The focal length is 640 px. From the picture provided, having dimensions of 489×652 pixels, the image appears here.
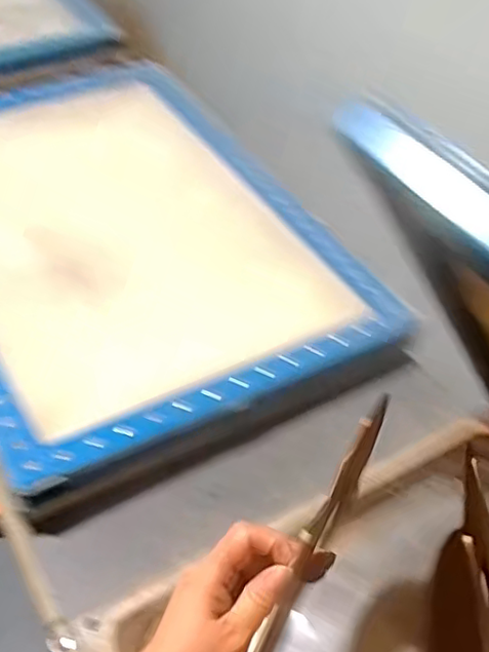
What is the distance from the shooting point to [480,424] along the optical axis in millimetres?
708

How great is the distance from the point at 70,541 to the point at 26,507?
6.2cm

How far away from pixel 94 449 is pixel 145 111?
2.096ft

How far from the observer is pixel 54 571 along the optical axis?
2.046 ft

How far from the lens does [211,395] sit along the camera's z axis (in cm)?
68.7

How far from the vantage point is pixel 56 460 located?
0.612 metres

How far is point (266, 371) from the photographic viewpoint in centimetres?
71.4

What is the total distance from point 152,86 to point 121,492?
2.378ft

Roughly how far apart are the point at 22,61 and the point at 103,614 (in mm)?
1011

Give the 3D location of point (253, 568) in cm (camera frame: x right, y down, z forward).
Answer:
(0.6, 15.0, 37.0)

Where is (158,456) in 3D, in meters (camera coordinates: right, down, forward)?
(-0.092, 0.143, 0.663)

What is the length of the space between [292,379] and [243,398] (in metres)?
0.063

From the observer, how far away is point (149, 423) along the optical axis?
651 millimetres

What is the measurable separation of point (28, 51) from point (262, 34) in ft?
1.464

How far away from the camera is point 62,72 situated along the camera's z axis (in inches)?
48.12

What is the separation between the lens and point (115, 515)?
646mm

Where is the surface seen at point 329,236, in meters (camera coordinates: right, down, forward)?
(0.112, -0.104, 0.901)

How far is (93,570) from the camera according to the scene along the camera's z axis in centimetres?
63.1
